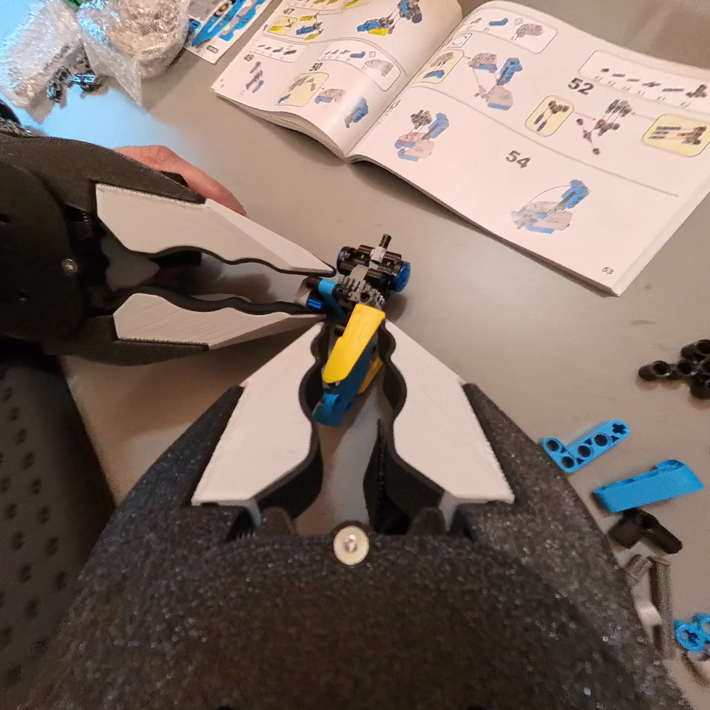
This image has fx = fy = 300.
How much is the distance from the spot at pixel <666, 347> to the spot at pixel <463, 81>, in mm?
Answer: 185mm.
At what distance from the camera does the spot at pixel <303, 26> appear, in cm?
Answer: 25.5cm.
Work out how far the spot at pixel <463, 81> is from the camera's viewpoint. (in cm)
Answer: 18.2cm.
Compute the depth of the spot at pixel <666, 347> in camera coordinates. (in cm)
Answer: 13.1cm.
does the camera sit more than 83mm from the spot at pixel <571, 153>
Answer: Yes.
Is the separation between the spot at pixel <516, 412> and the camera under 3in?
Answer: No.
